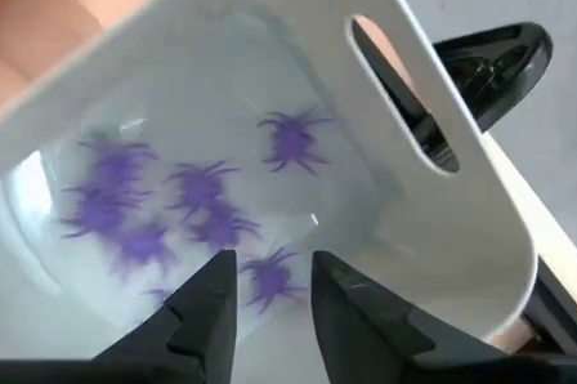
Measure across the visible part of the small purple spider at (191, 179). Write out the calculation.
Physical size ≈ 2.2 cm
Opposite edges: (177, 167), (216, 200)
Size in the image = √((216 - 177)² + (200 - 167)²) = 51 px
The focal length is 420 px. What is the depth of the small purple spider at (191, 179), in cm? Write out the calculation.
Depth = focal length · physical size / size in the image = 420 · 2.2 / 51 = 18.1 cm
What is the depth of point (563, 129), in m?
1.16
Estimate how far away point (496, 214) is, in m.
0.12
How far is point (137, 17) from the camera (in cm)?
11.8
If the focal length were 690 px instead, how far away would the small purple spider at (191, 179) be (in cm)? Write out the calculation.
Depth = focal length · physical size / size in the image = 690 · 2.2 / 51 = 29.8 cm
